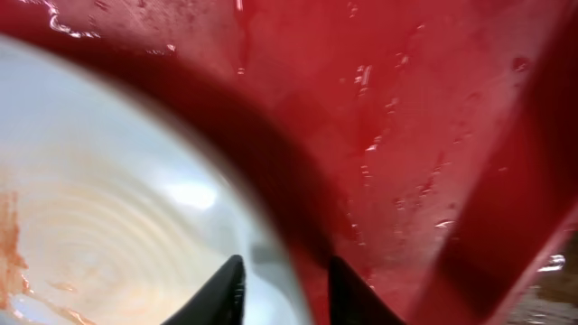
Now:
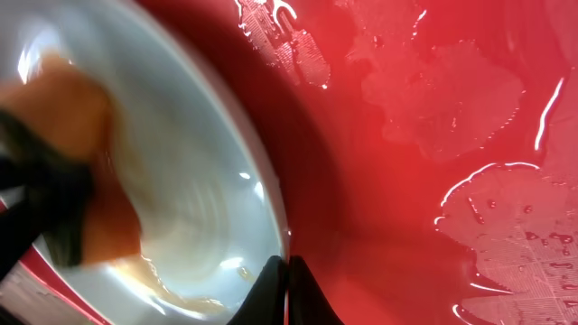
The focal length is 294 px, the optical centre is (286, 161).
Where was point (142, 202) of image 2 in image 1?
out of view
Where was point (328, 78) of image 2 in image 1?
out of view
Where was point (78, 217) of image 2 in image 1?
out of view
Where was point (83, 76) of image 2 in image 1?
out of view
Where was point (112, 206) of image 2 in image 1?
out of view
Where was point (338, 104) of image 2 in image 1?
out of view
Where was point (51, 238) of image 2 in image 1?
out of view
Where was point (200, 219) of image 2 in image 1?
out of view
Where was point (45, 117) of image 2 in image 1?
out of view
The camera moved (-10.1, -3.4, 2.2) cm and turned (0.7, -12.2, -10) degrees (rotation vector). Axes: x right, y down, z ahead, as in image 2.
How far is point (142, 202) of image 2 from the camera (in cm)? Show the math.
Match in image 1: out of view, so can't triangulate
Estimated depth ≈ 14.2 cm
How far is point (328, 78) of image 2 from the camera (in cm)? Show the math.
Match in image 1: out of view, so can't triangulate
Estimated depth ≈ 8.4 cm
